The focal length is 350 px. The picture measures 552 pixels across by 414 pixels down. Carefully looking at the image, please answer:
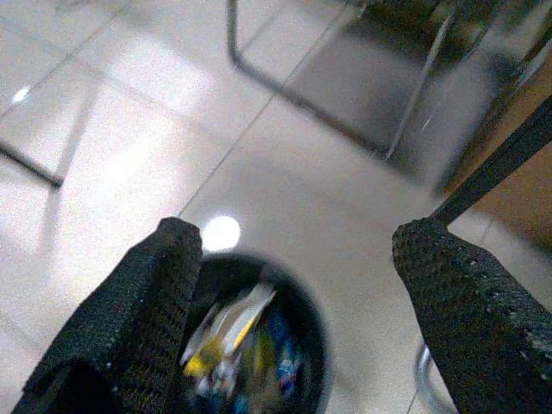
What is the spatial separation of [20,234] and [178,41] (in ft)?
1.970

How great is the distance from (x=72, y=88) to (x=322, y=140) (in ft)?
2.116

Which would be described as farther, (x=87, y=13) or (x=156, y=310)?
(x=87, y=13)

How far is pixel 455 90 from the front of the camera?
32.64 inches

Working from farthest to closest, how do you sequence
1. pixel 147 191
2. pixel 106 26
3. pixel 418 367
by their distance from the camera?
1. pixel 106 26
2. pixel 147 191
3. pixel 418 367

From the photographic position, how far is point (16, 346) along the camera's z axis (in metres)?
0.639

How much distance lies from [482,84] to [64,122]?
102.3cm

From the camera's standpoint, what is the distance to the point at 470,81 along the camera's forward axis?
0.837 m

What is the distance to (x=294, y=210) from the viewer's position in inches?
29.06

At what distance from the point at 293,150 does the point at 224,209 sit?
8.14 inches

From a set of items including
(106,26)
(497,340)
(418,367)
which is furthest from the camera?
(106,26)

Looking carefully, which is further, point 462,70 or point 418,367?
point 462,70

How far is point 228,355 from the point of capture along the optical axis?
0.544m

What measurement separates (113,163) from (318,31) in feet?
2.025

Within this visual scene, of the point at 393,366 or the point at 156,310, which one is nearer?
the point at 156,310

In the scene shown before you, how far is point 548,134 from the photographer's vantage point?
291 millimetres

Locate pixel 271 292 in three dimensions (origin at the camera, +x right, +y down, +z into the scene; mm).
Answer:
(-11, 133, 504)

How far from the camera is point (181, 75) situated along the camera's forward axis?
87.0cm

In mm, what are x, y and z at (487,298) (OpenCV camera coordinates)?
(39, 18, 64)

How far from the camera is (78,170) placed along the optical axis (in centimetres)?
77.4

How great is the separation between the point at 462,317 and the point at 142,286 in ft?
0.212

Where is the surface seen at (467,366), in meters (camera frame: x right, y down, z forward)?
(0.039, 0.034, 0.071)

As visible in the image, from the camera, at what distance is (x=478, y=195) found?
390 mm
